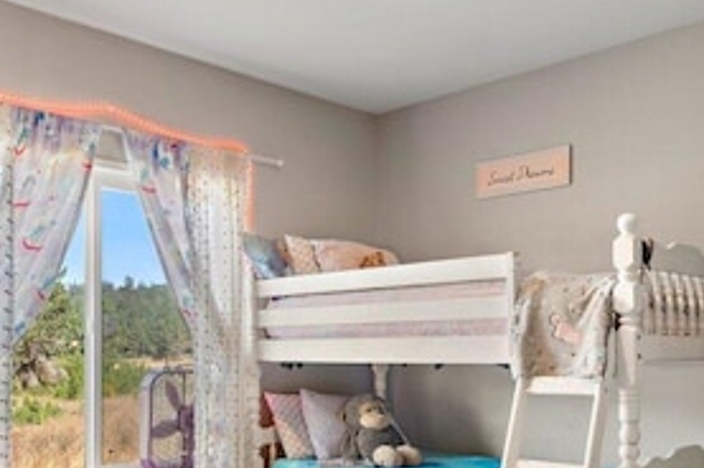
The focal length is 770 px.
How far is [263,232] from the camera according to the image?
13.9 ft

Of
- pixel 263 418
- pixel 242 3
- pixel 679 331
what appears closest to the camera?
pixel 679 331

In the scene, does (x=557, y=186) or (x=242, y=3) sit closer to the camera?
(x=242, y=3)

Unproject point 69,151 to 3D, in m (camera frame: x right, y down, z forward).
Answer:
(-1.26, -0.35, 3.45)

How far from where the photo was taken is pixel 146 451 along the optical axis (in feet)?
12.0

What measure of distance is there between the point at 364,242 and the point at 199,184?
1296mm

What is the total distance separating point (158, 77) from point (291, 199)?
0.98 meters

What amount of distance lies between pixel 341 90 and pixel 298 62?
0.51 m

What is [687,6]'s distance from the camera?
354 centimetres

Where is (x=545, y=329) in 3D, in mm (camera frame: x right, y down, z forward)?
(676, 346, 2759)

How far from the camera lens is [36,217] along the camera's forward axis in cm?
329

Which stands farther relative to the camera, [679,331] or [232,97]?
[232,97]

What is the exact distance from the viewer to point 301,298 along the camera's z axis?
3711 mm

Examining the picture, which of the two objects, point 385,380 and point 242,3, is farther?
point 385,380

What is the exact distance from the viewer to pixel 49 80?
3462 millimetres

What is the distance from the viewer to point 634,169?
383 cm

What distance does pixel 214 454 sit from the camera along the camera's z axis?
3716mm

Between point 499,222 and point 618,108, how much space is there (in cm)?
82

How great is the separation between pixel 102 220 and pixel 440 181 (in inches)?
76.7

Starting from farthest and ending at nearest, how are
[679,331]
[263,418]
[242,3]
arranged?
[263,418] → [242,3] → [679,331]

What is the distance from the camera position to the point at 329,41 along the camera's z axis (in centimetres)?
384

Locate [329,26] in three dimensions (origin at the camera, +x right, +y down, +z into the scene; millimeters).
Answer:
(-116, -910, 3659)

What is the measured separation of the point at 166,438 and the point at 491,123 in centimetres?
242
